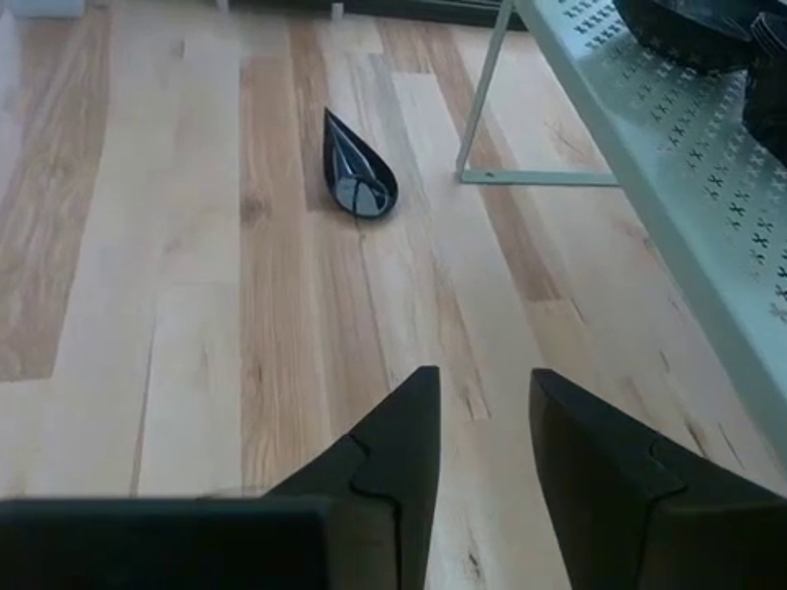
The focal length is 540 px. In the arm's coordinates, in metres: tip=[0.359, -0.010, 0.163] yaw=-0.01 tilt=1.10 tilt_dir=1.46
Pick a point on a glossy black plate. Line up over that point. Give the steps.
Glossy black plate: pixel (691, 30)
Where the gripper would land: below the picture
Error right in the picture: about 0.109 m
Error up in the picture: about 0.207 m
Picture right, in the arm's axes = (cos(yaw), sin(yaw)) = (cos(-0.01), sin(-0.01)) = (1.000, -0.010)
Picture up, in the arm's axes = (-sin(yaw), cos(yaw)) = (0.010, 1.000)
Move = error right * picture right + error up * picture up = 0.109 * (1.000, -0.010) + 0.207 * (0.010, 1.000) = (0.111, 0.206) m
Goal = tip + move = (0.359, -0.010) + (0.111, 0.206) = (0.470, 0.196) m
Distance to move = sqrt(0.111^2 + 0.206^2) = 0.234 m
Lined up before moving (within 0.02 m)? 0.234 >= 0.02, so no
